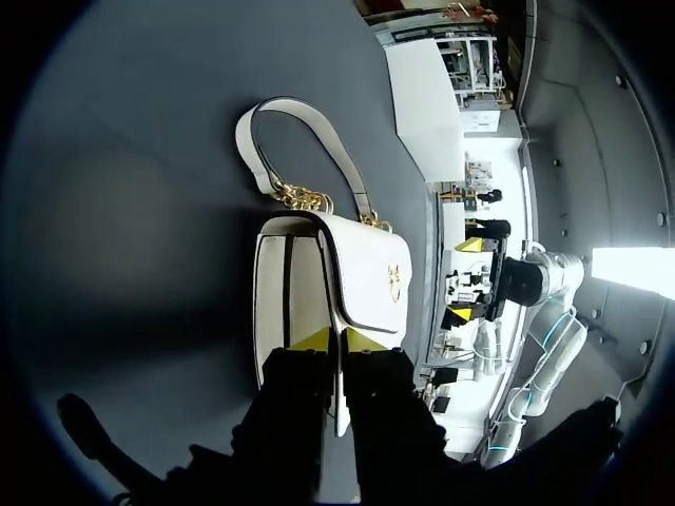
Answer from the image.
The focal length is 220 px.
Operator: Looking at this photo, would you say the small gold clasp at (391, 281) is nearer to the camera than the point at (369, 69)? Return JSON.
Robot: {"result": true}
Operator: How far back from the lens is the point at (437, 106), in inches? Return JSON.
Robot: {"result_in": 15.1}
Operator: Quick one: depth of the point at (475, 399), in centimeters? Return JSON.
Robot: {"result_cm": 370.3}
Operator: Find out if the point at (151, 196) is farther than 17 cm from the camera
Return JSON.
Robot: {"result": false}
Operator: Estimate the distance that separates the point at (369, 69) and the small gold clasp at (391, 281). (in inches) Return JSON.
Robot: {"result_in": 16.3}
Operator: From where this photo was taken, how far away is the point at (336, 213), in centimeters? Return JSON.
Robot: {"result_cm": 23.4}
